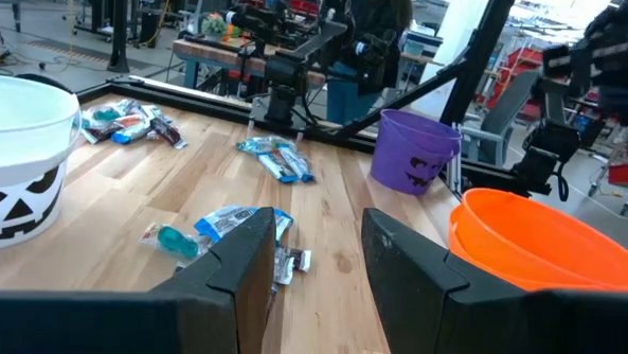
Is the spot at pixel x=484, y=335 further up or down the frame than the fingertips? Down.
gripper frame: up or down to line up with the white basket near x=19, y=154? Down.
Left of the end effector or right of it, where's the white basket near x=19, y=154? Left.
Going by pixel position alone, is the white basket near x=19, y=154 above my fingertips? Yes.
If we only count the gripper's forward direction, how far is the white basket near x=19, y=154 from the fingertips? 15.2 centimetres.
